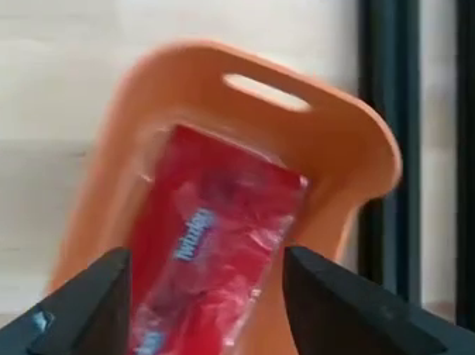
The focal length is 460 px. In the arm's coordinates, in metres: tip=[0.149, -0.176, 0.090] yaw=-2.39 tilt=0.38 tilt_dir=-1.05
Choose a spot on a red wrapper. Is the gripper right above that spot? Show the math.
Red wrapper: pixel (223, 202)
Going straight down, the gripper lands at: (183, 241)
Error right in the image ≈ 0.016 m
Error up in the image ≈ 0.016 m
Image right, in the arm's axes = (cos(yaw), sin(yaw)) = (cos(-2.39), sin(-2.39)) = (-0.731, -0.683)
Image up, in the arm's axes = (-sin(yaw), cos(yaw)) = (0.683, -0.731)
Move = error right × image right + error up × image up = 0.016 × (-0.731, -0.683) + 0.016 × (0.683, -0.731) = (-0.001, -0.023) m
Target = tip + move = (0.149, -0.176) + (-0.001, -0.023) = (0.148, -0.199) m
Distance to move = √((-0.001)² + (-0.023)²) = 0.023 m
Lined up (within 0.02 m)? 0.023 ≥ 0.02, so no
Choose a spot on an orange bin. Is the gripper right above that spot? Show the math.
Orange bin: pixel (329, 140)
Going straight down, the gripper lands at: (183, 241)
Error right in the image ≈ 0.056 m
Error up in the image ≈ 0.041 m
Image right, in the arm's axes = (cos(yaw), sin(yaw)) = (cos(-2.39), sin(-2.39)) = (-0.731, -0.683)
Image up, in the arm's axes = (-sin(yaw), cos(yaw)) = (0.683, -0.731)
Move = error right × image right + error up × image up = 0.056 × (-0.731, -0.683) + 0.041 × (0.683, -0.731) = (-0.013, -0.068) m
Target = tip + move = (0.149, -0.176) + (-0.013, -0.068) = (0.136, -0.244) m
Distance to move = √((-0.013)² + (-0.068)²) = 0.069 m
Lined up (within 0.02 m)? 0.069 ≥ 0.02, so no
